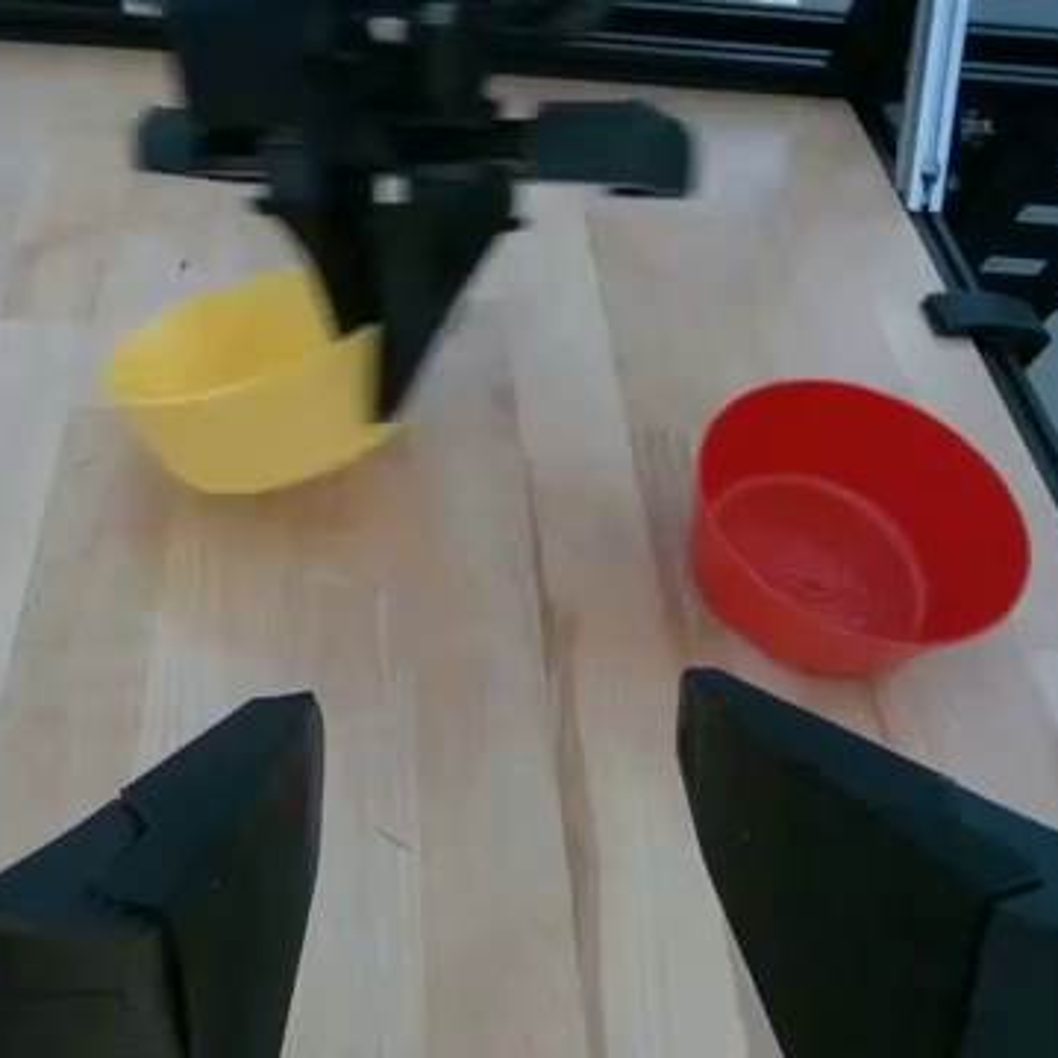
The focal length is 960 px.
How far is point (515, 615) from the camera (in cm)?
35.3
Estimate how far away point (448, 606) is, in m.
0.352
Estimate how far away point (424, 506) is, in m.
0.379
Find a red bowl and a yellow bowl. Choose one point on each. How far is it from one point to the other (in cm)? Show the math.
Red bowl: at (856, 527), depth ≈ 38.7 cm
Yellow bowl: at (210, 421), depth ≈ 30.9 cm
Gap across the image ≈ 25.0 cm
Depth gap = 38.7 - 30.9 = 7.8 cm
Straight-line distance = √(gap across the image² + depth gap²) = √(25.0² + 7.8²) = 26.2 cm
